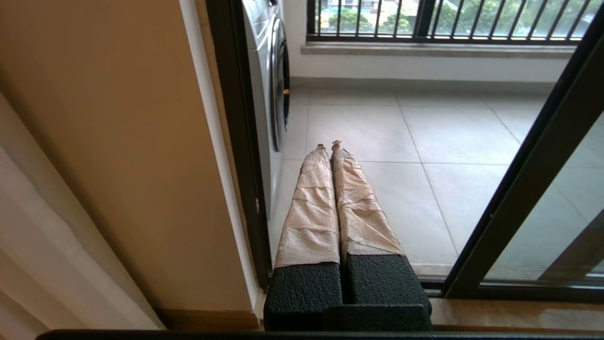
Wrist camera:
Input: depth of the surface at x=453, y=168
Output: 1.59 m.
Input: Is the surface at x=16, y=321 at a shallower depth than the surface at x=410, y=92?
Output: Yes.
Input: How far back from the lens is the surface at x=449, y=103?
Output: 2.03 m.
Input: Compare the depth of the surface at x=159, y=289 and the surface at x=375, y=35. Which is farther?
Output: The surface at x=375, y=35.
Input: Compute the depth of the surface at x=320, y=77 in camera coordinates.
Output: 2.18 m.
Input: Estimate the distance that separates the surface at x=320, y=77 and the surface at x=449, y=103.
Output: 0.90 m.
